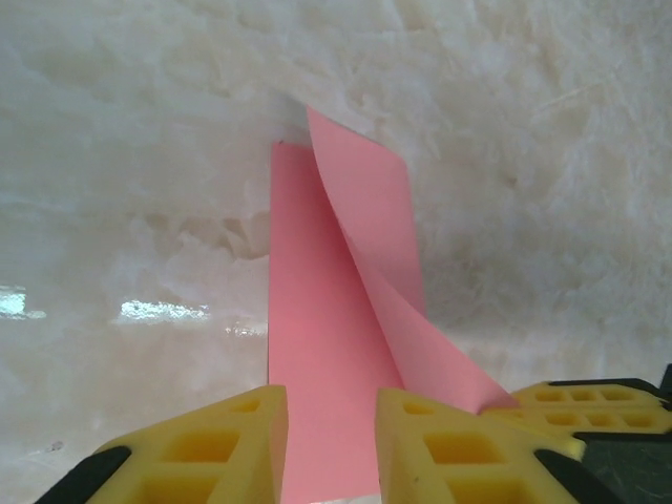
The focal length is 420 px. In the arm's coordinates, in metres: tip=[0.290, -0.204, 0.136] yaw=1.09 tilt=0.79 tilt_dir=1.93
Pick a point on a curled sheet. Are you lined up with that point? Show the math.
Curled sheet: pixel (351, 333)
Where the gripper would land if it went straight down: (187, 350)
Error right in the picture ≈ 0.092 m
Error up in the picture ≈ 0.004 m
Picture right, in the arm's axes = (cos(yaw), sin(yaw)) = (cos(1.09), sin(1.09)) = (0.462, 0.887)
Picture up, in the arm's axes = (-sin(yaw), cos(yaw)) = (-0.887, 0.462)
Move = error right × picture right + error up × picture up = 0.092 × (0.462, 0.887) + 0.004 × (-0.887, 0.462) = (0.039, 0.083) m
New position = tip + move = (0.290, -0.204) + (0.039, 0.083) = (0.329, -0.121) m
Distance to move = √(0.039² + 0.083²) = 0.092 m
Lined up (within 0.02 m)? 0.092 ≥ 0.02, so no
